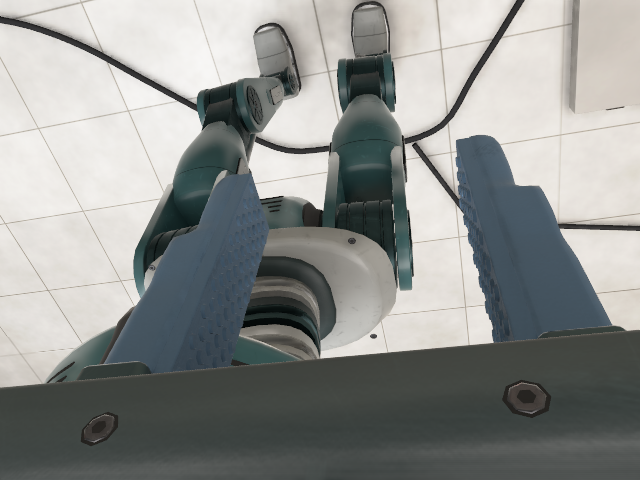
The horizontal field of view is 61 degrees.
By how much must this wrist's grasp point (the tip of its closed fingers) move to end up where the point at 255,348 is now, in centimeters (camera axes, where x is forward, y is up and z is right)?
(21.0, -8.8, -5.4)

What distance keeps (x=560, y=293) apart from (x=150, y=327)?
0.237 ft

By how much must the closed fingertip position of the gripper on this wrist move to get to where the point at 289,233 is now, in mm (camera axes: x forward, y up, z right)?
(442, -8, -44)

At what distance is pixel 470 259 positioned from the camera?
1769 mm

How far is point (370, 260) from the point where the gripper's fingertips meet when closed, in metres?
0.45

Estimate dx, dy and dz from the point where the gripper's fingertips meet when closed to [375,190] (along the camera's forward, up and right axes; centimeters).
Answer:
(62.4, 5.6, 7.0)

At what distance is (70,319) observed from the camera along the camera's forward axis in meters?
2.09

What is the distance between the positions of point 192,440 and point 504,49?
150.2 cm

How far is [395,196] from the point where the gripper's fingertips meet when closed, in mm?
526

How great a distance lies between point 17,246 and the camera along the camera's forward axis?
6.239 ft

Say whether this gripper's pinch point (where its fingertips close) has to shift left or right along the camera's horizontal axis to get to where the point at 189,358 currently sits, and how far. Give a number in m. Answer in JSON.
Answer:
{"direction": "left", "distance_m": 0.034}

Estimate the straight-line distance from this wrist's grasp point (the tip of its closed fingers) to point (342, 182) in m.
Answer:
0.62

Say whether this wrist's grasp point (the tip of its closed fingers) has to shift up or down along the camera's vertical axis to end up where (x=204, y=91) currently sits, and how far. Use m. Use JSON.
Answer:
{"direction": "up", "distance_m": 0.261}

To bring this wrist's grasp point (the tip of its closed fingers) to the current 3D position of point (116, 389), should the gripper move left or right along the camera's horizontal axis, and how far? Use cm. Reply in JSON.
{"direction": "left", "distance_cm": 3.7}

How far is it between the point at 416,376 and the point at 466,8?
1450 millimetres

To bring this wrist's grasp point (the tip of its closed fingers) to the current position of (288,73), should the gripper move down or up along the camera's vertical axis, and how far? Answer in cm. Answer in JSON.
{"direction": "up", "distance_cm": 40.7}

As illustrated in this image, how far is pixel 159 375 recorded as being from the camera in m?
0.07

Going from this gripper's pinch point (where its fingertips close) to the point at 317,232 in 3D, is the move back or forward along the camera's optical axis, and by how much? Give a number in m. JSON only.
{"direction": "forward", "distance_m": 0.440}

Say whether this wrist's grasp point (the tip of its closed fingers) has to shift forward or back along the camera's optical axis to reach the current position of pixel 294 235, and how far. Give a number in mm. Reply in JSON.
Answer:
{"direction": "forward", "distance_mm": 438}

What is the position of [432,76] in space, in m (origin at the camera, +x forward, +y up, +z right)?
(1.441, 0.438, 0.301)
